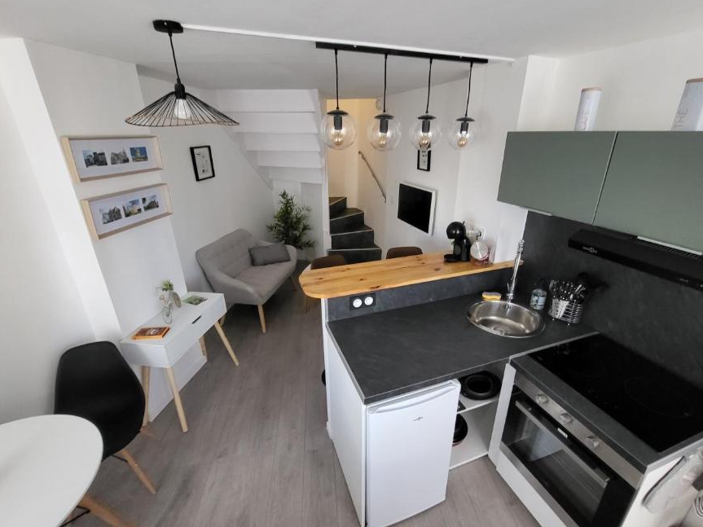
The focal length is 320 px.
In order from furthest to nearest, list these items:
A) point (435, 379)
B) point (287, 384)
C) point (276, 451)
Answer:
point (287, 384), point (276, 451), point (435, 379)

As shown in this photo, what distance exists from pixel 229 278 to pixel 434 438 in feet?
8.74

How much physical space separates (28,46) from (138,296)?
145 centimetres

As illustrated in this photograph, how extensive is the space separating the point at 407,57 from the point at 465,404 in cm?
205

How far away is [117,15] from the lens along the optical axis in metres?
1.27

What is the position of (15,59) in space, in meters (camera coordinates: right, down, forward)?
(-1.59, -0.97, 1.67)

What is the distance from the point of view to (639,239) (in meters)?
1.29

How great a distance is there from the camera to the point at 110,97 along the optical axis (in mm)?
2099

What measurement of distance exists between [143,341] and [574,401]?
8.10 ft

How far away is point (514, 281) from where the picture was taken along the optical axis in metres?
2.01

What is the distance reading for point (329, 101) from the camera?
180 inches

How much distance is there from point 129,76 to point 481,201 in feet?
8.35

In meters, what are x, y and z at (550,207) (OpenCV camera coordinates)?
(1.00, -0.28, 1.57)

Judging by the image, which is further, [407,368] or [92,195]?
[92,195]

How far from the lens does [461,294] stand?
225cm

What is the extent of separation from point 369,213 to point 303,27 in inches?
167

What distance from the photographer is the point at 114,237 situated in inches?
84.5

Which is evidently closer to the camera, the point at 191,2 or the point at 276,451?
the point at 191,2

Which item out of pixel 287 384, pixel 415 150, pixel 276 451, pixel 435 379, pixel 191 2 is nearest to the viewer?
pixel 191 2

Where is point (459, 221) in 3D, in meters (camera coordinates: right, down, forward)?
(0.88, -0.33, 2.57)

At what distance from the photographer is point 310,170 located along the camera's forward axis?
4.63 m

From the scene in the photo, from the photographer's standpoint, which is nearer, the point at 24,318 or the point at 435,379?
the point at 435,379

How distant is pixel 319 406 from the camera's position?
254 cm
